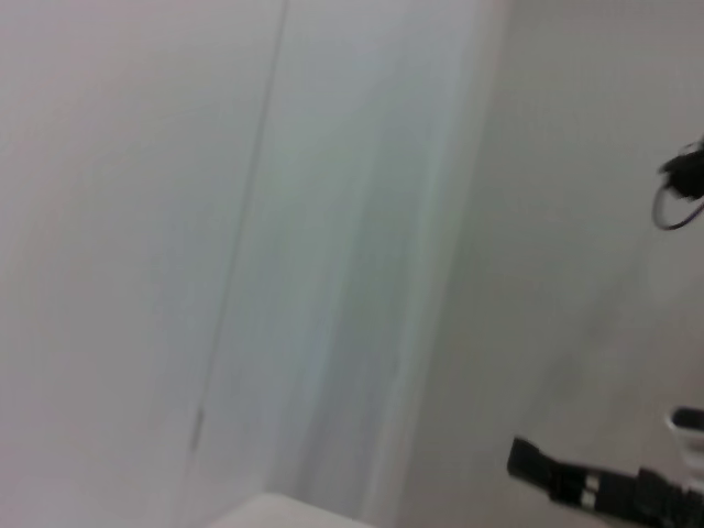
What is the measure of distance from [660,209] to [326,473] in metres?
0.897

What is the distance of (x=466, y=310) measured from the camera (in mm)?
1489

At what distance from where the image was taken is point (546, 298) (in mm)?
1461

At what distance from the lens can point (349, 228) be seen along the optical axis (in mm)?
906

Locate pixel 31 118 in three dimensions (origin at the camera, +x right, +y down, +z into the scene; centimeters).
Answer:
(-18.9, -9.0, 40.9)

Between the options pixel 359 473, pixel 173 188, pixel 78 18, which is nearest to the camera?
pixel 78 18

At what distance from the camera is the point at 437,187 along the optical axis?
1224 millimetres

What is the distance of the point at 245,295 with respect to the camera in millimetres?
699

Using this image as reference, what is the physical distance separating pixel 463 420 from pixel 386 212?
2.193ft

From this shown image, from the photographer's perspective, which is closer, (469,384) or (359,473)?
(359,473)

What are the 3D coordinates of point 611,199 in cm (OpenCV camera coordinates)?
(56.5, -14.4, 143.5)

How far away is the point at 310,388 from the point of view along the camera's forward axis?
0.919 m

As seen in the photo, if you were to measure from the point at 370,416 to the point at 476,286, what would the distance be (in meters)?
0.452

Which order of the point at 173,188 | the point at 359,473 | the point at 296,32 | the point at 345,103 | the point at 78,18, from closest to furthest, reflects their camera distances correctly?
the point at 78,18 < the point at 173,188 < the point at 296,32 < the point at 345,103 < the point at 359,473

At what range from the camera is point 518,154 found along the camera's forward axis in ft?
4.811

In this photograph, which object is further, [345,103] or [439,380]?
[439,380]

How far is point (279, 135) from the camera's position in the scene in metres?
0.683

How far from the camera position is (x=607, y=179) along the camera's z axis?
1.436 metres

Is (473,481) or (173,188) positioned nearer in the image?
(173,188)

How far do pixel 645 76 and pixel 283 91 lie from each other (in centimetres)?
104.3

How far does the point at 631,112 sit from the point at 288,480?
104.8 cm

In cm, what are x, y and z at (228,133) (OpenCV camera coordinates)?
(-10.4, -12.0, 60.0)

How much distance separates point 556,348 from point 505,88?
576 millimetres
